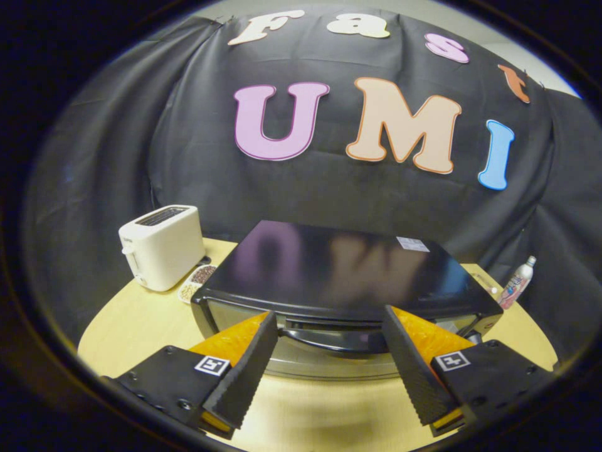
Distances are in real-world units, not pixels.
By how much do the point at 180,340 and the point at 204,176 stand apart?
603 mm

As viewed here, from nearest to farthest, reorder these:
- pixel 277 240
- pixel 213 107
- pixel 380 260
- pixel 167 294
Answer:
pixel 380 260 → pixel 277 240 → pixel 167 294 → pixel 213 107

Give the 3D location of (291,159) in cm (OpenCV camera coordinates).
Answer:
(-3.3, -23.6, 60.5)

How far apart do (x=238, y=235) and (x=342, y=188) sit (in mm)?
415

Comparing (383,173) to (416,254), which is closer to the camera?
(416,254)

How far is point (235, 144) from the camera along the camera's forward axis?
614 millimetres

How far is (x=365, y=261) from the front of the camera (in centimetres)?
24.0

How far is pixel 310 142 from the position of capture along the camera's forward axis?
57.4 cm

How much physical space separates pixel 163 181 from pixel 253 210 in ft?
1.458

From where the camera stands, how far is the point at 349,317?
15.0 cm

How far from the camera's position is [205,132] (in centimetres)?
60.8

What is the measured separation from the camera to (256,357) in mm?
86

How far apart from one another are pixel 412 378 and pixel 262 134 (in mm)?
698

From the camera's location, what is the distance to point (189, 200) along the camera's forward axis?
713mm

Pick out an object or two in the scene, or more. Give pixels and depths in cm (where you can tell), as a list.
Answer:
- white pop-up toaster (162,246): 38.2 cm
- black toaster oven (334,267): 22.5 cm
- round wooden table (133,321)
- small spray bottle (516,282)

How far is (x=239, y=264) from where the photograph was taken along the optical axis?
0.217 metres

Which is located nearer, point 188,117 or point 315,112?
point 315,112

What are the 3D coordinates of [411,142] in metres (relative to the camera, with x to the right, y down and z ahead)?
(0.320, -0.299, 0.509)
